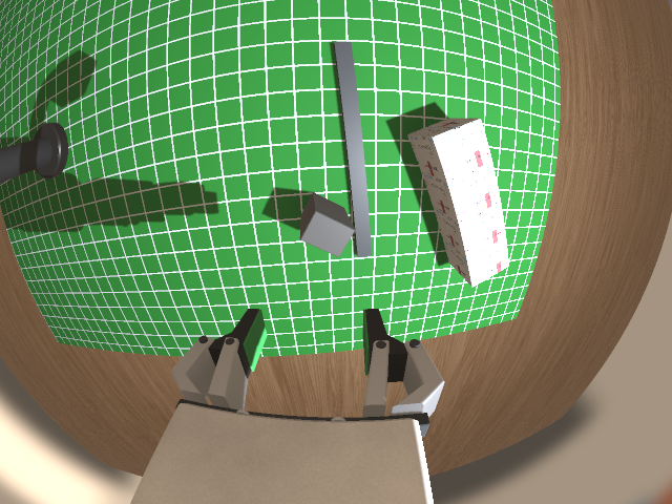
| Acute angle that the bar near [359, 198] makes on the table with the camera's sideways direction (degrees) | 83 deg |
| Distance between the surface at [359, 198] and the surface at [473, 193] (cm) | 13.6 cm |
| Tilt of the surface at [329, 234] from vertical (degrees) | 90 deg |
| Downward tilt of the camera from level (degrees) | 64 deg |
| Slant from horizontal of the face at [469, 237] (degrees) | 0 deg |
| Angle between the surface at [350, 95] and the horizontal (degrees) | 0 deg |
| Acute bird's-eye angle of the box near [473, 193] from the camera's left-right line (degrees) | 65 deg |
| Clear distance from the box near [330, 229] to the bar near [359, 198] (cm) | 1.0 cm |
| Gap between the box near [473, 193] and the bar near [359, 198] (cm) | 5.9 cm |
